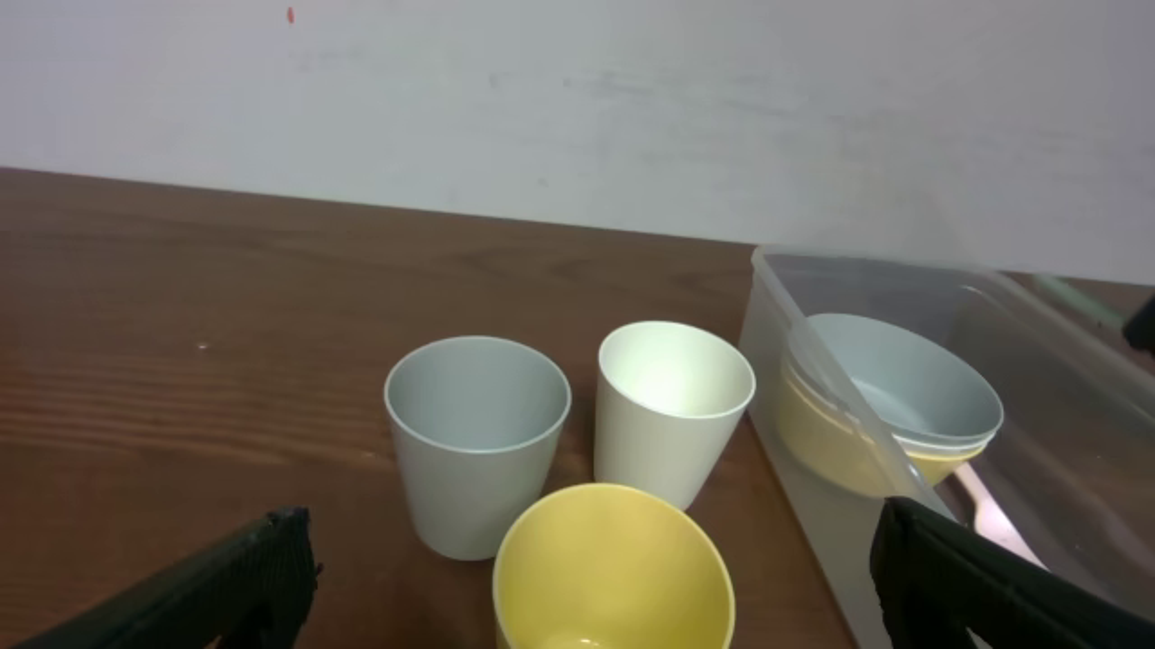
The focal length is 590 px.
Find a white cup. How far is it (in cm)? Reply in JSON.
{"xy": [675, 381], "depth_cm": 32.2}
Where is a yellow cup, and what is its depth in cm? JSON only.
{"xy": [610, 577], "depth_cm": 22.6}
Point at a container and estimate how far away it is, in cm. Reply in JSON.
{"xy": [1065, 466], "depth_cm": 33.7}
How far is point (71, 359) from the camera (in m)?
0.349
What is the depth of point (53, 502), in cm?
26.9
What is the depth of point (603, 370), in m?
0.272
